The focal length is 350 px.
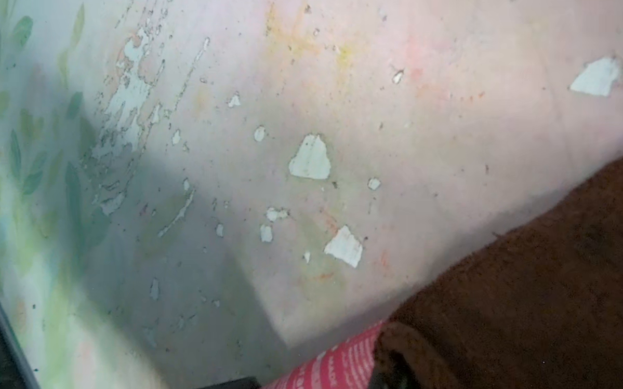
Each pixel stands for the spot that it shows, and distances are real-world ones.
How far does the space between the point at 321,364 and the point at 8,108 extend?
390 millimetres

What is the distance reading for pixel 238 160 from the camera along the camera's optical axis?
6.67 inches

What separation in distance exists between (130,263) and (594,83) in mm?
240

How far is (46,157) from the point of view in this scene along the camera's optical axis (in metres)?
0.314

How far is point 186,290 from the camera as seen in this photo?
0.641 feet

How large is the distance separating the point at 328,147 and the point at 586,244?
90 millimetres

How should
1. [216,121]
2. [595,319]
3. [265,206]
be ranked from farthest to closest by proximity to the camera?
[216,121]
[265,206]
[595,319]

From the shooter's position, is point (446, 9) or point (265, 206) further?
point (265, 206)

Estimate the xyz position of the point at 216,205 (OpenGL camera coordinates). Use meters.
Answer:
(-0.042, -0.004, -0.180)

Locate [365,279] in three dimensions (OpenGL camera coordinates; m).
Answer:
(0.020, -0.028, -0.125)

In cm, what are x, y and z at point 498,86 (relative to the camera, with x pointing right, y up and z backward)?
(5.6, 3.0, -9.4)

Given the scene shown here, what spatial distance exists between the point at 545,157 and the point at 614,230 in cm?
2.5

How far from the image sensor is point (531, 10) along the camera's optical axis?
8.7 cm

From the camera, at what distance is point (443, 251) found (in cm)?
10.6

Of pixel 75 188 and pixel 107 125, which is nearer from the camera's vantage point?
pixel 107 125

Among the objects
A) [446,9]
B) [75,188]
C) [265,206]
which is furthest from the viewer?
[75,188]

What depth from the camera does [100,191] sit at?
0.838 ft

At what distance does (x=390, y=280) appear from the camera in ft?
0.389

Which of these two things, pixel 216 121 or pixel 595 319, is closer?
pixel 595 319

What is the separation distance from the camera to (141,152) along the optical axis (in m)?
0.224

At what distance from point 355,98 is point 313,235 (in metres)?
0.052

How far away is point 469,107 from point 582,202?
4.1 centimetres

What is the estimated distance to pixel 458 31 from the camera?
0.101m
